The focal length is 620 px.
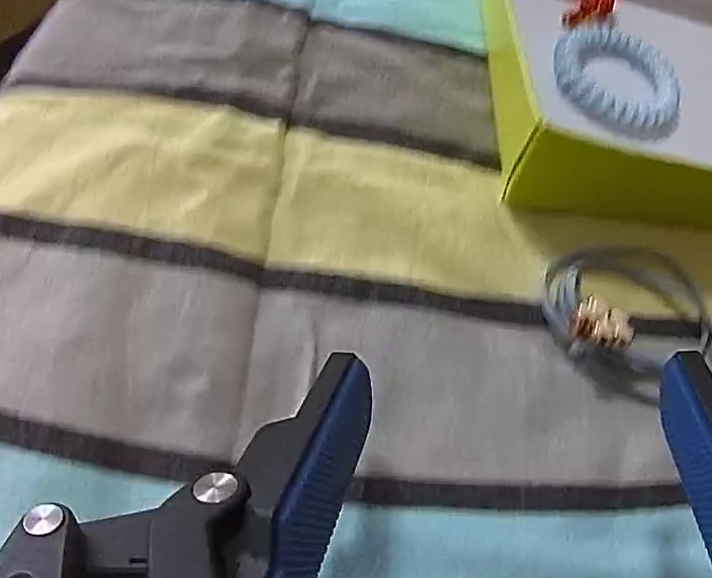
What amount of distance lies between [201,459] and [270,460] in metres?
0.050

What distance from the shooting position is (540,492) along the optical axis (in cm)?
14.3

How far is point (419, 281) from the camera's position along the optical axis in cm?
16.6

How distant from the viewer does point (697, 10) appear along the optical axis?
25.9cm

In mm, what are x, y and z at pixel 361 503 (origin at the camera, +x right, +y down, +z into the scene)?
(-1, 49, 137)

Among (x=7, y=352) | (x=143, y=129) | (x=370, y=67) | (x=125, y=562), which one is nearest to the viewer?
(x=125, y=562)

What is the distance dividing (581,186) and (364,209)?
2.50 inches

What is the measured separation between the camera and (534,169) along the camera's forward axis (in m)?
0.167

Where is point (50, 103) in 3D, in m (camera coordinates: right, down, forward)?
(-0.099, -0.052, 0.172)

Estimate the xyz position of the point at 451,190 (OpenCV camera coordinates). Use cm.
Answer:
(2.8, -2.9, 18.1)

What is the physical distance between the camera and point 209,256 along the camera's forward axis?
0.158 m

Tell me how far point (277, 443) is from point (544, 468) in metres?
0.079

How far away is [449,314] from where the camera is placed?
163 mm

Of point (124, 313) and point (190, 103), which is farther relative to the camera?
point (190, 103)

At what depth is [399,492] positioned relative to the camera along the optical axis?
0.139 meters

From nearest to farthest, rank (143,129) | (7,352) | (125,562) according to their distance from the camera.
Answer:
(125,562) → (7,352) → (143,129)

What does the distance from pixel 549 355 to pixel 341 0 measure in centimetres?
14.9

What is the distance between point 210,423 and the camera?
0.140 m

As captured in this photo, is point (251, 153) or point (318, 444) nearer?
point (318, 444)

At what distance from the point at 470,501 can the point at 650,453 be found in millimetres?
53

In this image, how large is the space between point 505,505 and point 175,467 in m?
0.077

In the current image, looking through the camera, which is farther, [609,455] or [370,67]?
[370,67]

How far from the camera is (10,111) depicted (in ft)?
0.555
